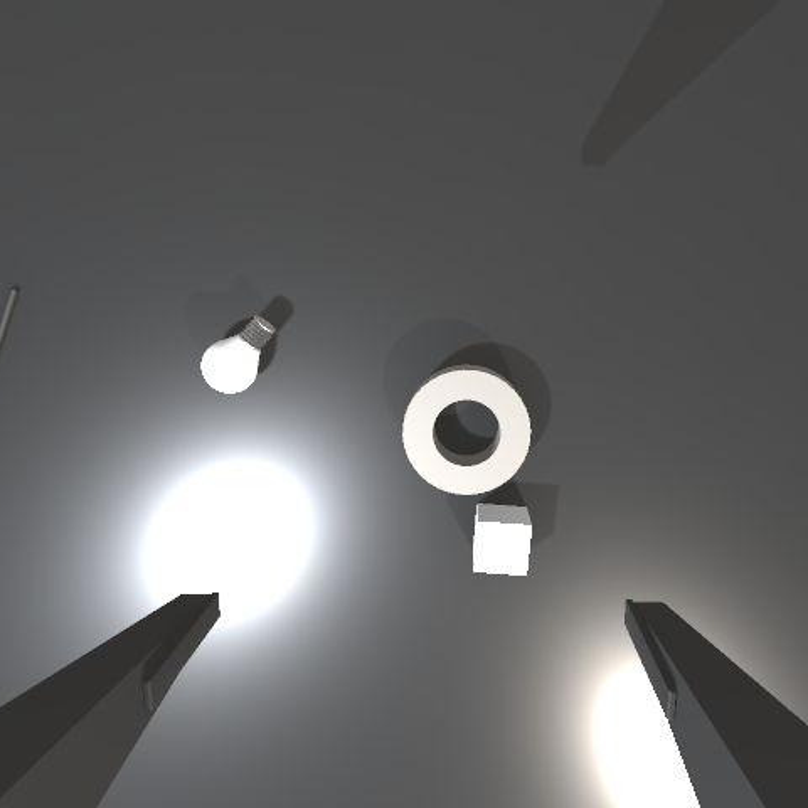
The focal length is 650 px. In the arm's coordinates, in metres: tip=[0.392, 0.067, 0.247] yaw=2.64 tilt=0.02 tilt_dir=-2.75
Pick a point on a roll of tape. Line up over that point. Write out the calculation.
Roll of tape: pixel (482, 463)
Going straight down, the gripper lands at: (444, 427)
Gap right in the picture ≈ 0.018 m
Gap up in the picture ≈ -0.013 m
Picture right, in the arm's axes = (cos(yaw), sin(yaw)) = (cos(2.64), sin(2.64)) = (-0.877, 0.481)
Picture up, in the arm's axes = (-sin(yaw), cos(yaw)) = (-0.481, -0.877)
Move = gap right × picture right + gap up × picture up = 0.018 × (-0.877, 0.481) + (-0.013) × (-0.481, -0.877) = (-0.010, 0.020) m
Target = tip + move = (0.392, 0.067) + (-0.010, 0.020) = (0.382, 0.087) m
Distance to move = √((-0.010)² + 0.020²) = 0.022 m
Lined up before the move (within 0.02 m)? 0.022 ≥ 0.02, so no
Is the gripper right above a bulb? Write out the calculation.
Bulb: pixel (236, 357)
Going straight down, the gripper lands at: (444, 427)
Gap right in the picture ≈ -0.094 m
Gap up in the picture ≈ 0.037 m
Picture right, in the arm's axes = (cos(yaw), sin(yaw)) = (cos(2.64), sin(2.64)) = (-0.877, 0.481)
Picture up, in the arm's axes = (-sin(yaw), cos(yaw)) = (-0.481, -0.877)
Move = gap right × picture right + gap up × picture up = -0.094 × (-0.877, 0.481) + 0.037 × (-0.481, -0.877) = (0.065, -0.078) m
Target = tip + move = (0.392, 0.067) + (0.065, -0.078) = (0.457, -0.011) m
Distance to move = √(0.065² + (-0.078)²) = 0.102 m
Lined up (within 0.02 m)? 0.102 ≥ 0.02, so no
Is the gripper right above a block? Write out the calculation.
Block: pixel (502, 539)
Going straight down, the gripper lands at: (444, 427)
Gap right in the picture ≈ 0.029 m
Gap up in the picture ≈ -0.048 m
Picture right, in the arm's axes = (cos(yaw), sin(yaw)) = (cos(2.64), sin(2.64)) = (-0.877, 0.481)
Picture up, in the arm's axes = (-sin(yaw), cos(yaw)) = (-0.481, -0.877)
Move = gap right × picture right + gap up × picture up = 0.029 × (-0.877, 0.481) + (-0.048) × (-0.481, -0.877) = (-0.002, 0.056) m
Target = tip + move = (0.392, 0.067) + (-0.002, 0.056) = (0.390, 0.123) m
Distance to move = √((-0.002)² + 0.056²) = 0.056 m
Lined up (within 0.02 m)? 0.056 ≥ 0.02, so no
